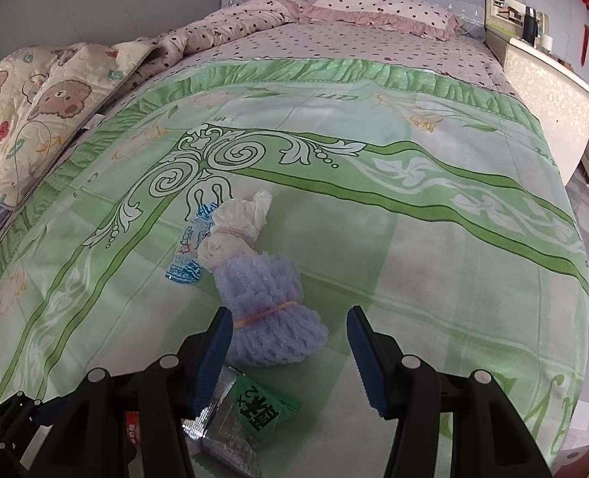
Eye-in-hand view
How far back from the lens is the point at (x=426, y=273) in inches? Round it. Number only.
7
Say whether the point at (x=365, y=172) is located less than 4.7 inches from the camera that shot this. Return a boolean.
false
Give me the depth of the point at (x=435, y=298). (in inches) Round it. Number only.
6
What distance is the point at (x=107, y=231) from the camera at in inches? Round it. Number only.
10
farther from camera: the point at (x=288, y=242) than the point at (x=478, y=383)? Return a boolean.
true
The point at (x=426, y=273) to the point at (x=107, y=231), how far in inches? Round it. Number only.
13
